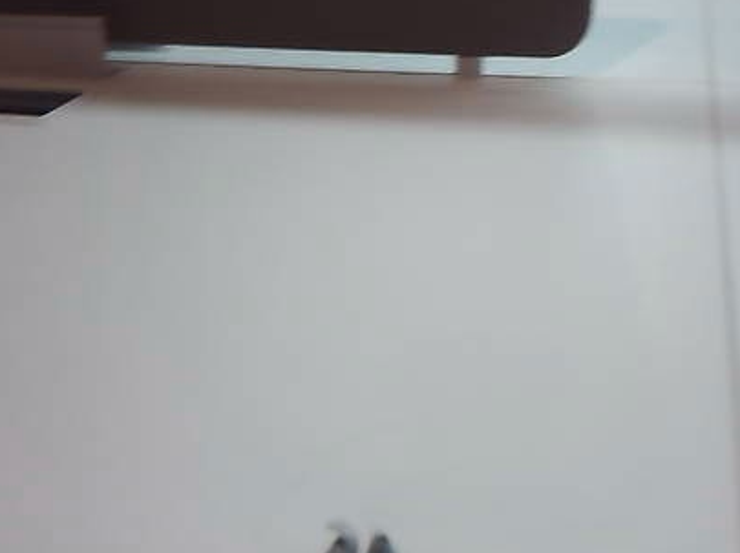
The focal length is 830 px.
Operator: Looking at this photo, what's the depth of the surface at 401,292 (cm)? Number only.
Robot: 42.7
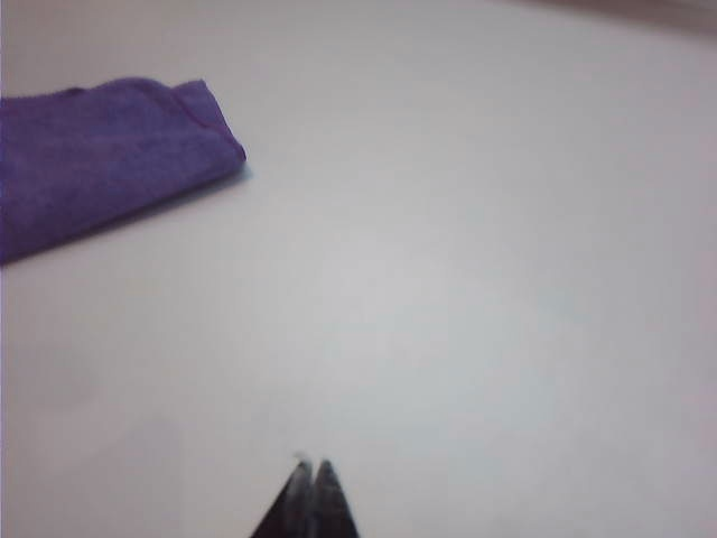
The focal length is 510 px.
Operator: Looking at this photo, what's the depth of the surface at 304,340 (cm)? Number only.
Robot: 24.8
